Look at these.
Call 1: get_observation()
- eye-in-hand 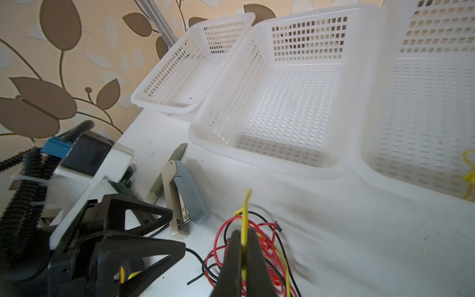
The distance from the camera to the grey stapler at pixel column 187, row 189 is 32.7 cm.
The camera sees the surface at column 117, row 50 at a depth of 57.9 cm.
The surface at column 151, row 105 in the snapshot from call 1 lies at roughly 40.3 cm from the camera.
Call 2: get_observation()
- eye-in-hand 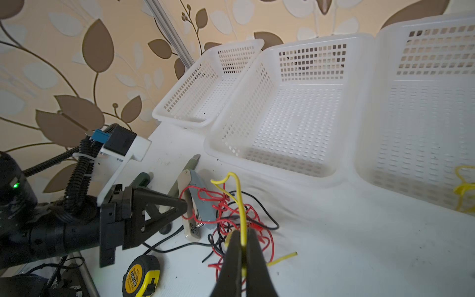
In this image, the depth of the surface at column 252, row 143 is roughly 42.8 cm.
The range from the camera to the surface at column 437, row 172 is 25.4 cm.
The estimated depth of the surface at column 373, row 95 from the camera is 27.9 cm.
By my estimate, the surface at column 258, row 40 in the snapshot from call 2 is 52.2 cm from the camera.
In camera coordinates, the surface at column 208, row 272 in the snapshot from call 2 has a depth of 30.2 cm.
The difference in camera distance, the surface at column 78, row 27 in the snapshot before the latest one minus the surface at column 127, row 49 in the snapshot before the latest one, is -10.9 cm.
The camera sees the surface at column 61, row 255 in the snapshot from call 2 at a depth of 17.9 cm.
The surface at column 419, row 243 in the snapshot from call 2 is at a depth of 22.5 cm.
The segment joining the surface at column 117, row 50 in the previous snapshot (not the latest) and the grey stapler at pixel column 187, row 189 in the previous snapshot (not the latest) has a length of 57.1 cm.
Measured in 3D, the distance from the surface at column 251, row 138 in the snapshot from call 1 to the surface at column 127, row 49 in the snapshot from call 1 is 58.3 cm.
